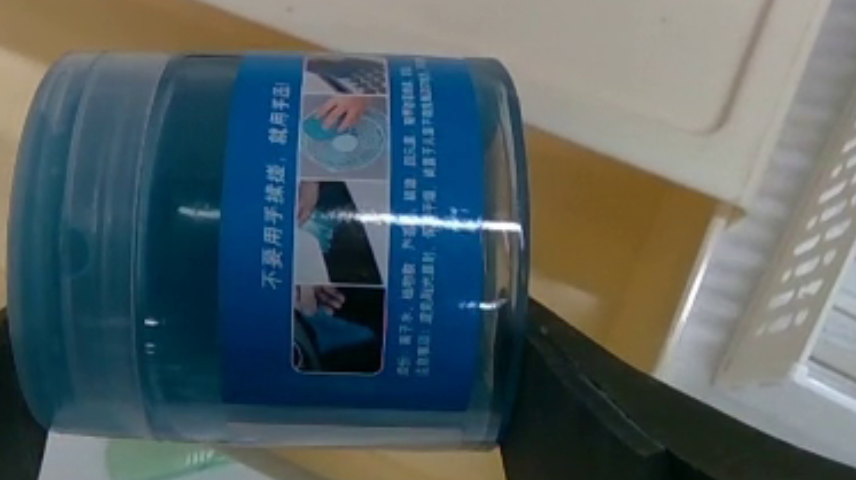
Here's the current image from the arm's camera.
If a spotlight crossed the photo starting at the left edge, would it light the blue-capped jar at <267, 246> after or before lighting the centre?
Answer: Before
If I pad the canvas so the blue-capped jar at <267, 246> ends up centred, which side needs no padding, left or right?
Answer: Right
